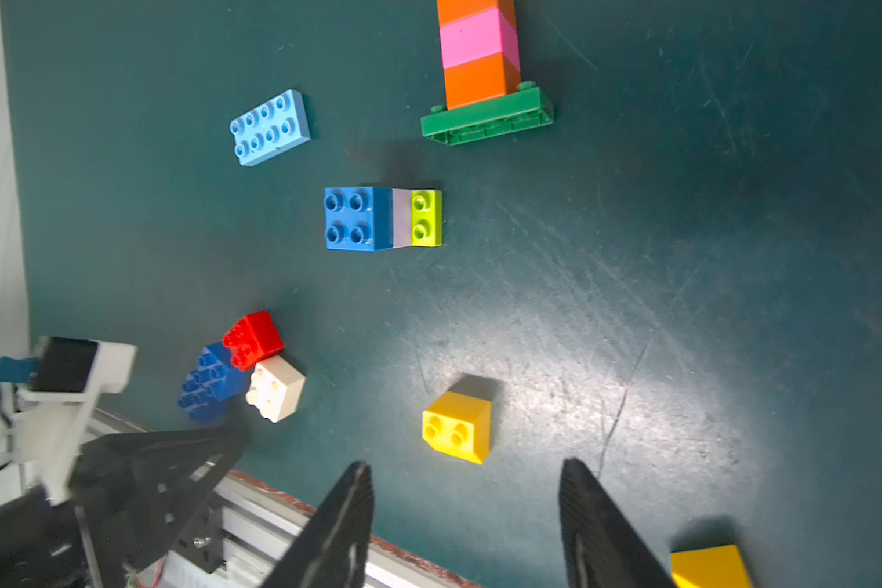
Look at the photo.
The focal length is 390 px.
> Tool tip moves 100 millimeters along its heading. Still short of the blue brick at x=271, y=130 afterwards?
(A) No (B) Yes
B
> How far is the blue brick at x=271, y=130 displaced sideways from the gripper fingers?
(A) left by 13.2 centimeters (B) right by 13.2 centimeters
A
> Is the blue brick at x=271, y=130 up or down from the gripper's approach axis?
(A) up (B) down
A
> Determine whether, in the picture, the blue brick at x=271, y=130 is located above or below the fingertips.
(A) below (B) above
B
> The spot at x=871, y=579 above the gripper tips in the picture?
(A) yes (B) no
B
